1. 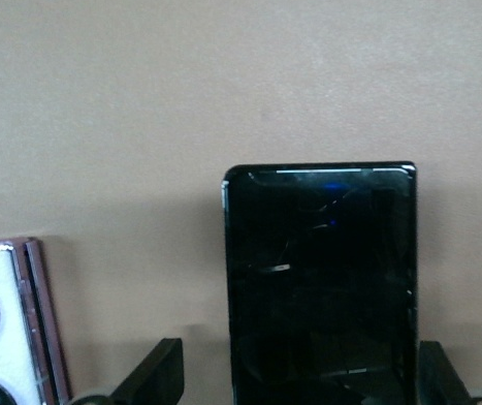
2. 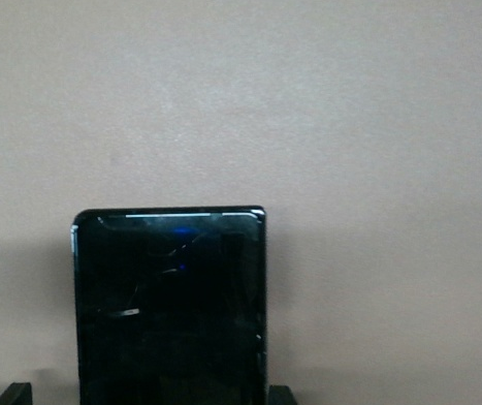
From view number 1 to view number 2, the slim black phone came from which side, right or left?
right
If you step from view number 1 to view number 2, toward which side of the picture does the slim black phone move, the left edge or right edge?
left edge
